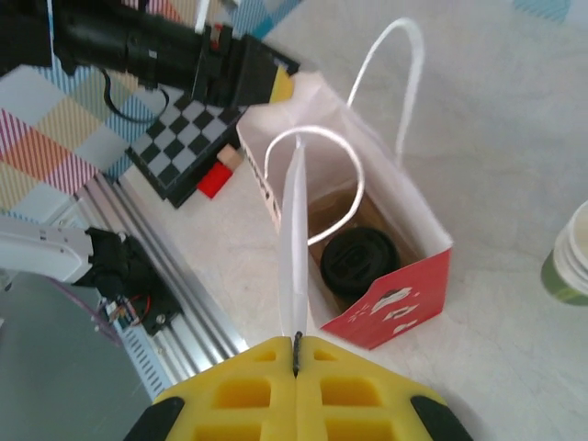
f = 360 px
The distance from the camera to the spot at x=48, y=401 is 61.8 centimetres.
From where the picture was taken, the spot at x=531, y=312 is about 43.3 centimetres away.
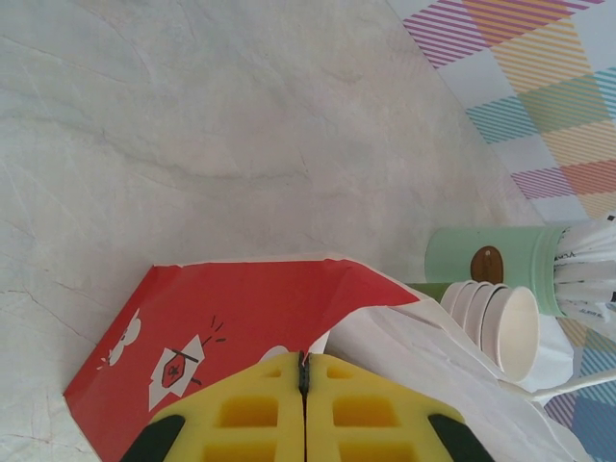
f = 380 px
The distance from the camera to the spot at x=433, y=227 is 53.1 centimetres.
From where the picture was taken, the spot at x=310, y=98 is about 39.6 centimetres away.
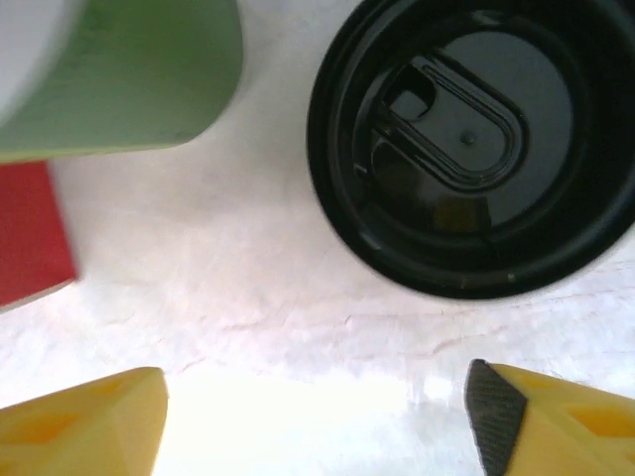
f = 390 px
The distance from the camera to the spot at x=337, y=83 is 10.6 centimetres.
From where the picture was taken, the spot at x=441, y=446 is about 15.2 centimetres away.
